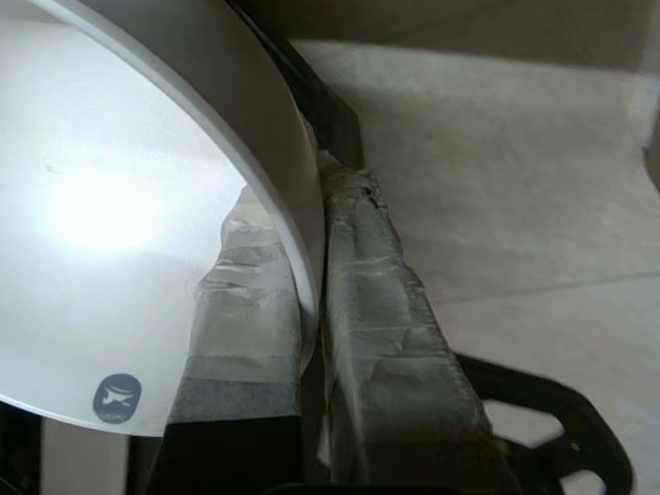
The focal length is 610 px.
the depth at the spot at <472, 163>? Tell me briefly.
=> Depth: 26.9 inches.
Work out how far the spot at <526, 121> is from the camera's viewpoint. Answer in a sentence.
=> The spot at <526, 121> sits about 25.5 inches away.
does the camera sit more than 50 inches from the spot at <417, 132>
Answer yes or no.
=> No
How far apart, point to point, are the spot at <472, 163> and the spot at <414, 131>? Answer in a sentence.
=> They're about 2.8 inches apart.
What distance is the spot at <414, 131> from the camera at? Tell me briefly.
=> 26.6 inches, roughly.
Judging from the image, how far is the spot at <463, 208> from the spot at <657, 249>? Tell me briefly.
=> About 8.1 inches, straight-line.
